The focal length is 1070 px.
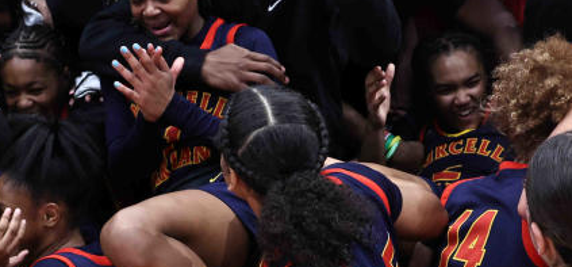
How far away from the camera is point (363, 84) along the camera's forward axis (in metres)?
4.51

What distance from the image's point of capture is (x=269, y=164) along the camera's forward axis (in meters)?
2.93

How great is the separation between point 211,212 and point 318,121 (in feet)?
1.52

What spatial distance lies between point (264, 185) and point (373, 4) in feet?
4.14

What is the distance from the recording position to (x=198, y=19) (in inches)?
161

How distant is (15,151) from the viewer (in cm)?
393

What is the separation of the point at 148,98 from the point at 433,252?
1.09 m

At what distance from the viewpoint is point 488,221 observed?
3224mm

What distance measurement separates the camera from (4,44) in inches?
190

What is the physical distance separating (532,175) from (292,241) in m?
0.68

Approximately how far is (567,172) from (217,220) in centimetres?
131

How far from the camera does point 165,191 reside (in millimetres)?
3973

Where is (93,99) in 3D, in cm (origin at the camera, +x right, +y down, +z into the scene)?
(-81, -14, 464)

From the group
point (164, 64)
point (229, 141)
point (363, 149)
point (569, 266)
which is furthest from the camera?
point (363, 149)

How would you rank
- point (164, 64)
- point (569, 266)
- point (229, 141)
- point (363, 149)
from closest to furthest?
point (569, 266) → point (229, 141) → point (164, 64) → point (363, 149)

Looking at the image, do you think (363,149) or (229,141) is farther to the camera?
(363,149)

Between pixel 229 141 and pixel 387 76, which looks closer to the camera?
pixel 229 141

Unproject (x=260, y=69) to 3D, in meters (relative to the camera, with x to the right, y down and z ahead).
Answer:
(-0.09, -0.23, 3.86)

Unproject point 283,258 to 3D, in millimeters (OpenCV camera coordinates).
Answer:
(-6, 327, 2832)

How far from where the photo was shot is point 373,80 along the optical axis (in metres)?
4.25

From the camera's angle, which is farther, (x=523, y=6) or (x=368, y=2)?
(x=523, y=6)

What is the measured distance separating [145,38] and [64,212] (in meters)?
0.71

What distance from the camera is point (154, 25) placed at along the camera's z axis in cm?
402
